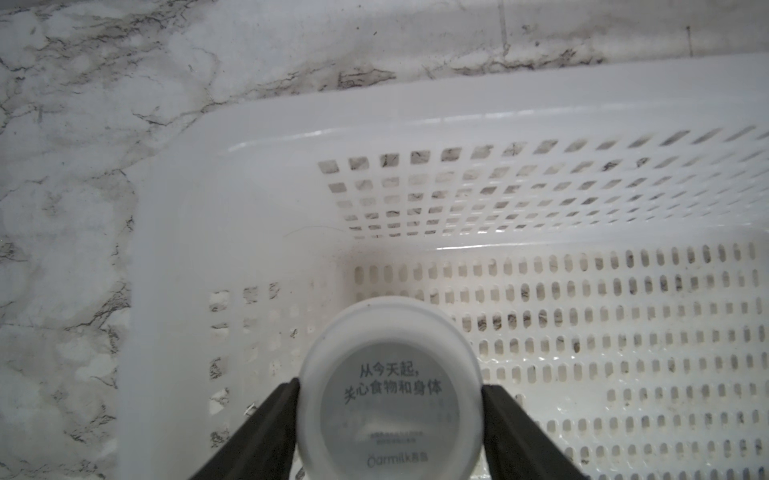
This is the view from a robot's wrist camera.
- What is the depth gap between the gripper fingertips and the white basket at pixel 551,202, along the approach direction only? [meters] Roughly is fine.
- About 0.06 meters
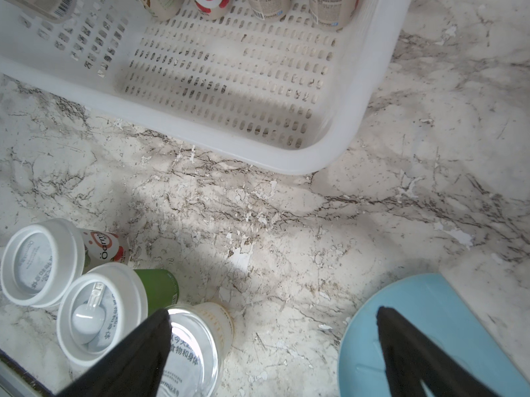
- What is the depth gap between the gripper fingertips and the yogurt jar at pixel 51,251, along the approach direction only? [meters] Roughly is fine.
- About 0.08 meters
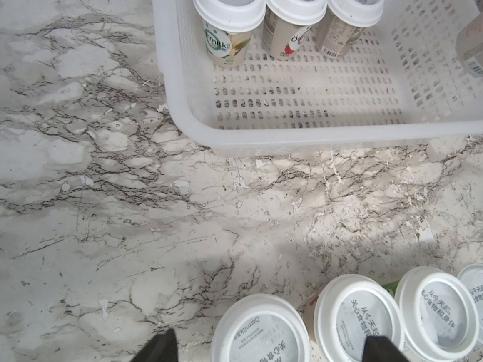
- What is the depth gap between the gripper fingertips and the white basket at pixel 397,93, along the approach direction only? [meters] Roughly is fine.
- About 0.34 meters
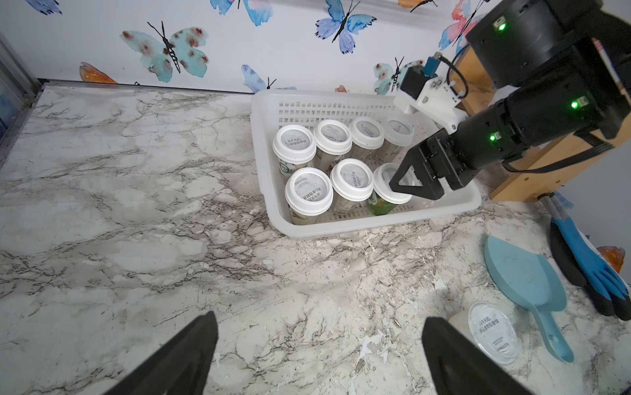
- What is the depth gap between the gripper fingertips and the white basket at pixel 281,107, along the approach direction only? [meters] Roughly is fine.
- About 0.36 meters
